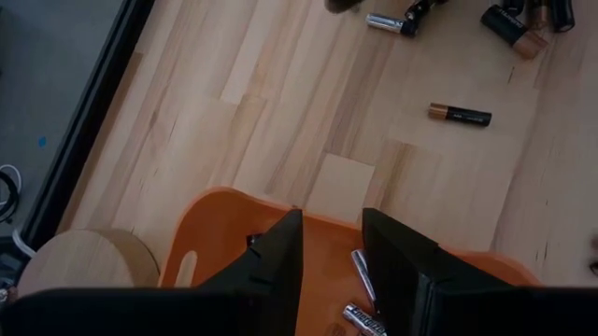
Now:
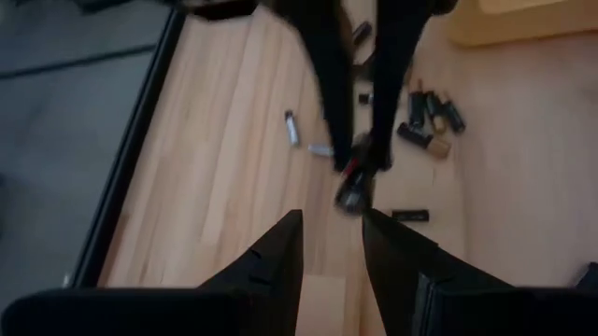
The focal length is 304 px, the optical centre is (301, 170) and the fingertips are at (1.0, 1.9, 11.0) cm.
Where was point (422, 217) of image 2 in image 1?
[482, 119]
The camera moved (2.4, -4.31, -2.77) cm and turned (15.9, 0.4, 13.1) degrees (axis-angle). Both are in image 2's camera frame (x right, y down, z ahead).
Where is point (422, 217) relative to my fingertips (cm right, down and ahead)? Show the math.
Same point in image 1: (482, 119)
Lens distortion: small
Without the rotation = (482, 119) rotated by (-15.9, -0.4, -13.1) degrees = (468, 165)
Parallax in y = 165 - 217 = -52 px
Pixels from centre = 165 - 170 = -5 px
Depth = (focal length · move down - pixels from centre · move ahead) / parallax = (304 · (-4.31) - (-5) · (-2.77)) / (-52) = (-1310.24 - 13.85) / (-52) = -1324.09 / (-52) = 25.5 cm
Right of the camera = (x - centre x) · depth / focal length = (422 - 301) · 25.5 / 304 = 10.1 cm
Down from the camera = (y - centre y) · depth / focal length = (217 - 170) · 25.5 / 304 = 3.9 cm
From the fingertips = (right, down, depth) - fingertips = (10.1, 3.9, 25.5) - (1.0, 1.9, 11.0) = (9.1, 2.0, 14.5) cm
Would the fingertips close on that exact spot? no
